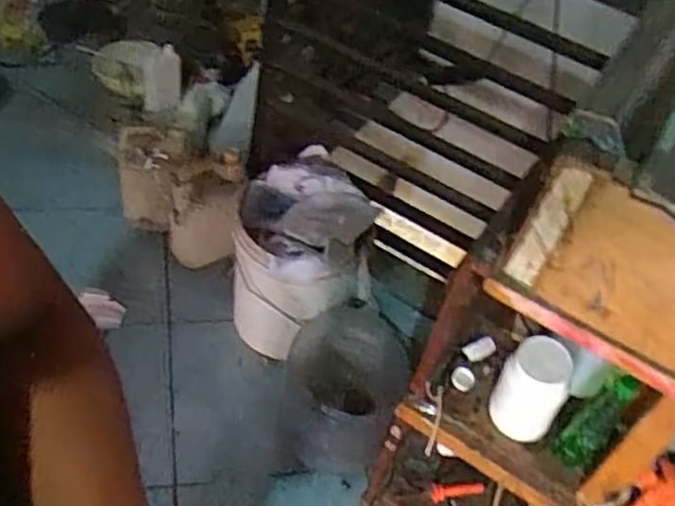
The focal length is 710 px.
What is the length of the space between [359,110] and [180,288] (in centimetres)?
64.2

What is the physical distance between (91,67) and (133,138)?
0.550m

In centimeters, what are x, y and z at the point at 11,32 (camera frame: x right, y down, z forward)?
(-101.0, -68.3, 214.4)

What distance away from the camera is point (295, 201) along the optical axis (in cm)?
158.5

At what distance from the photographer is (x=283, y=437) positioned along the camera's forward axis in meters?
1.561

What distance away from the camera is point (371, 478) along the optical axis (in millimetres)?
1473

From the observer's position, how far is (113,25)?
8.149 ft

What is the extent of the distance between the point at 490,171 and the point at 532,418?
0.526m

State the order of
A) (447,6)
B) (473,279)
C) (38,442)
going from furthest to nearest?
1. (447,6)
2. (473,279)
3. (38,442)

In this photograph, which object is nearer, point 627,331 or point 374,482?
point 627,331

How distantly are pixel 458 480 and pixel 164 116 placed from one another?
122.4 cm

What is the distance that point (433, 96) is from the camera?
57.82 inches

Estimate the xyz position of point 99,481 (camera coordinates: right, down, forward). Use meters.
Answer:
(-0.114, 0.109, 0.342)

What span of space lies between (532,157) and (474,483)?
651 millimetres

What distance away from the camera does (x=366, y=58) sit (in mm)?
1543

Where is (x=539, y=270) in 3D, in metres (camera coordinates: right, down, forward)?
(0.241, 0.020, 0.864)

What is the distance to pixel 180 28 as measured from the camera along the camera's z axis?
7.987 feet

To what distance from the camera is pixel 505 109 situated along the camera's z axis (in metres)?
1.362

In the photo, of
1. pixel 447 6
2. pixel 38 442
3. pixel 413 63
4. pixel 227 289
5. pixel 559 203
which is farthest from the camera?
pixel 227 289

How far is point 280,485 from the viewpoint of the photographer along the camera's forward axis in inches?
59.07

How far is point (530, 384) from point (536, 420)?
0.295 feet

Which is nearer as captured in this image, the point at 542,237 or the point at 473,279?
the point at 542,237

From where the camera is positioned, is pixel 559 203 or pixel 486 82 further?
pixel 486 82
